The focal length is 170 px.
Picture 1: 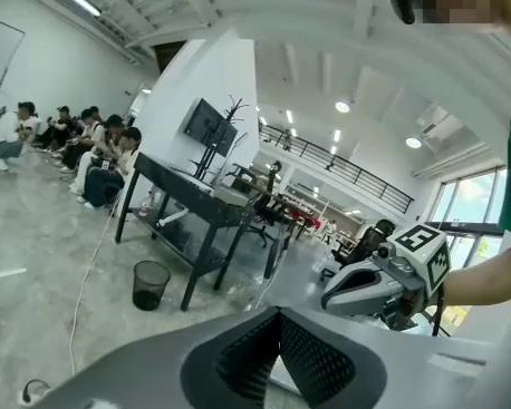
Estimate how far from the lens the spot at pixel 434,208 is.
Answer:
3.89 metres
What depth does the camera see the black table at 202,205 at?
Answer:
1.00 metres
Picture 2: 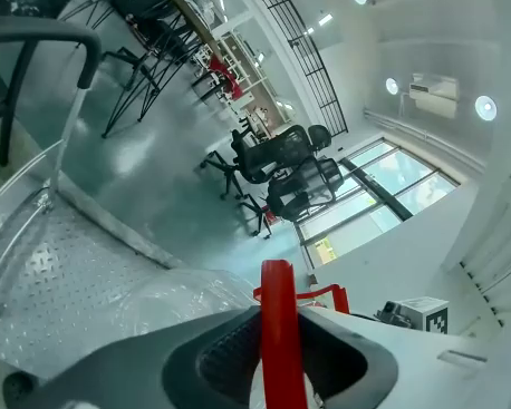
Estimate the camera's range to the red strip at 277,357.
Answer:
0.06 metres
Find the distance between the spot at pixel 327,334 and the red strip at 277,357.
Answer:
0.03 metres
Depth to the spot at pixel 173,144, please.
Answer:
1.41 metres
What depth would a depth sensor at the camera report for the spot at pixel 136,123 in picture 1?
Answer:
2.05 metres
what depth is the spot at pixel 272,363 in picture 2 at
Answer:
0.06 metres
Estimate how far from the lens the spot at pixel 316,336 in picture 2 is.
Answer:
0.06 metres
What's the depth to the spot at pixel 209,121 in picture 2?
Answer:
2.74 metres
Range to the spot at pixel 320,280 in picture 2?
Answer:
3.00 metres
